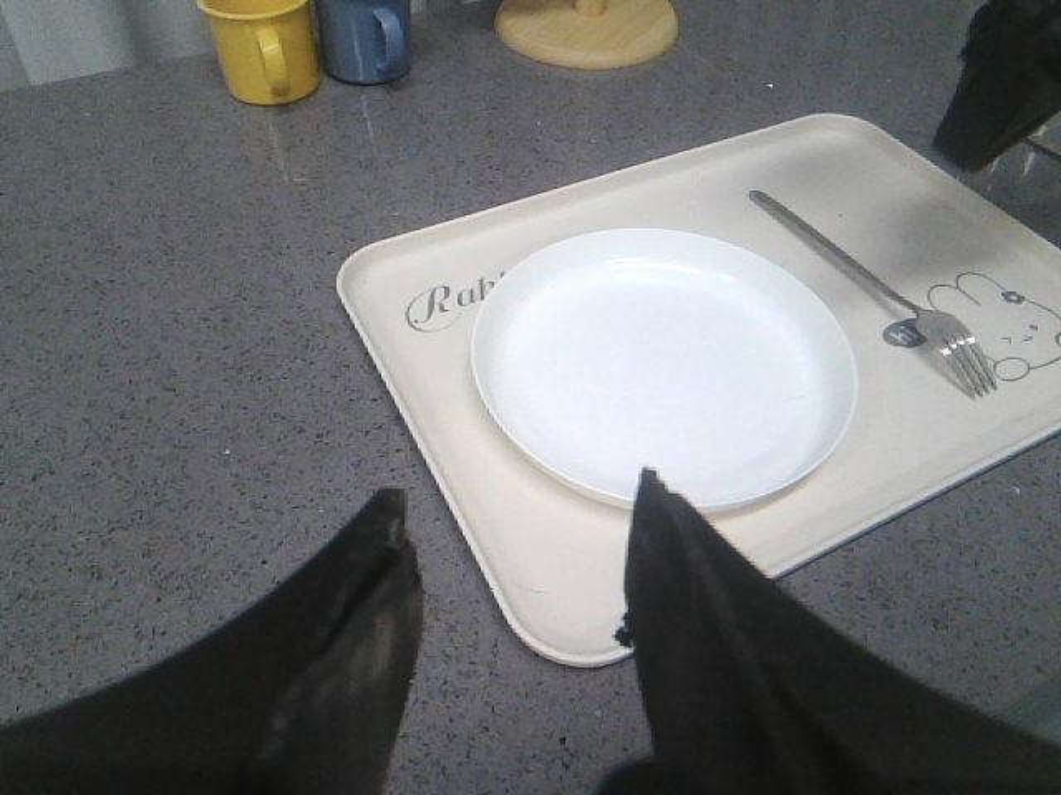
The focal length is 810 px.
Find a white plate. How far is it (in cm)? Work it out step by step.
Position in the image: (668, 351)
Endpoints: (472, 360), (855, 375)
Apparent size = √((855 - 472)² + (375 - 360)²) = 383 px
Actual size ≈ 18.3 cm
Depth = focal length · actual size / apparent size = 810 · 18.3 / 383 = 38.7 cm
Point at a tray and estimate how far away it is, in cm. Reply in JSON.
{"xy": [547, 545], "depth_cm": 33.9}
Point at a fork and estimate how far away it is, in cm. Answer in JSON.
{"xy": [949, 335], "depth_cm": 42.4}
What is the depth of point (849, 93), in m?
0.601
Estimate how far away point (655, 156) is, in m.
0.543
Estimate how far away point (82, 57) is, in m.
0.601
